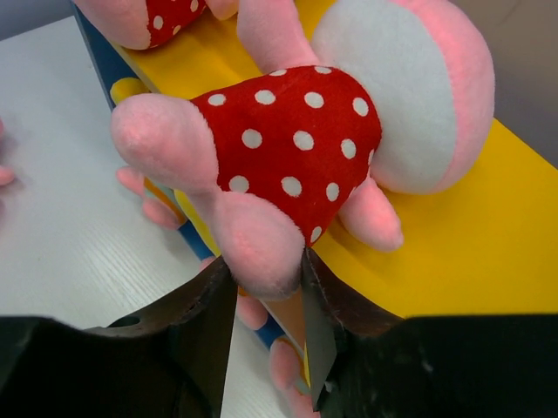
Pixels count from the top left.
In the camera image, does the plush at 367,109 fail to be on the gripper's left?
yes
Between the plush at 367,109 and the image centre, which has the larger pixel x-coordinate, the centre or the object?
the object
